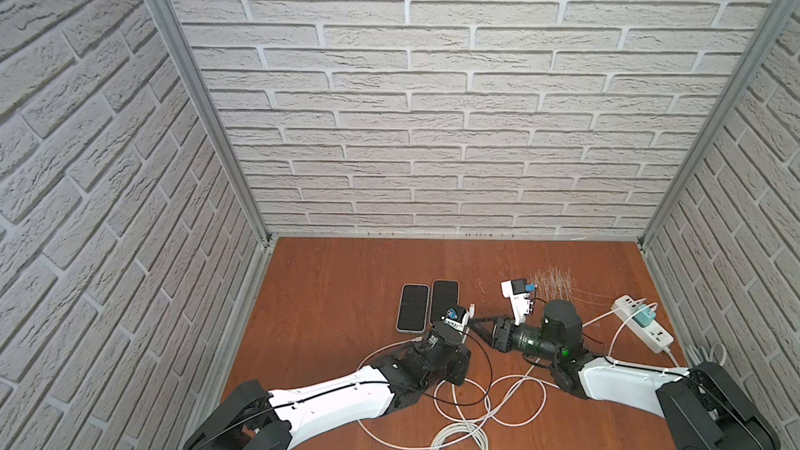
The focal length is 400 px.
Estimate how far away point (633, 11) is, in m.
0.80
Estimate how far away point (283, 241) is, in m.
1.22
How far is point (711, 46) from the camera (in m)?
0.85
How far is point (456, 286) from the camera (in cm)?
110.7
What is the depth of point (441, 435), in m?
0.85
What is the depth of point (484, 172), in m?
1.09
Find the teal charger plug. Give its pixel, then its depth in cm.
(644, 318), 97.5 cm
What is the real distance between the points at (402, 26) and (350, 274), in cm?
62.6
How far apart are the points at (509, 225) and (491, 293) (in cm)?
25.3
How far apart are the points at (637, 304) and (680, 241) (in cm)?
24.3
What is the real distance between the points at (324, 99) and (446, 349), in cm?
66.2
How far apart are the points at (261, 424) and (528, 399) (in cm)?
61.5
